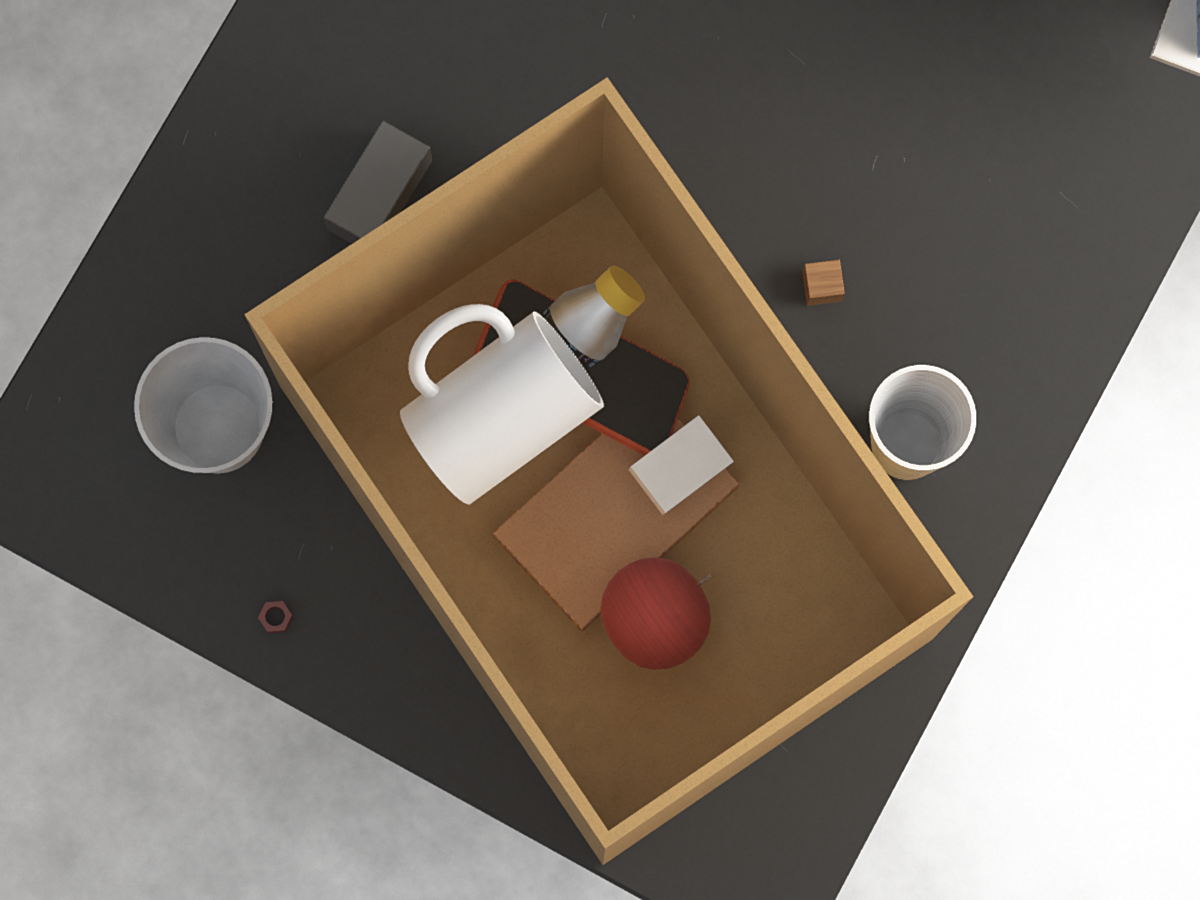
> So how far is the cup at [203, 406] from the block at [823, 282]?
0.42 meters
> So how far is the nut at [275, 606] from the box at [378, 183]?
0.29 meters
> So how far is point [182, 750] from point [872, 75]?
0.99 meters
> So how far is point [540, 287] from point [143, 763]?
0.85 meters
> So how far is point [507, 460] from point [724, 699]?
0.25 meters
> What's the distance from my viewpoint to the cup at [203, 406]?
2.05 meters
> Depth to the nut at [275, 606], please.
2.02 meters
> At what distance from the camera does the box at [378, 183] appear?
2.05 meters
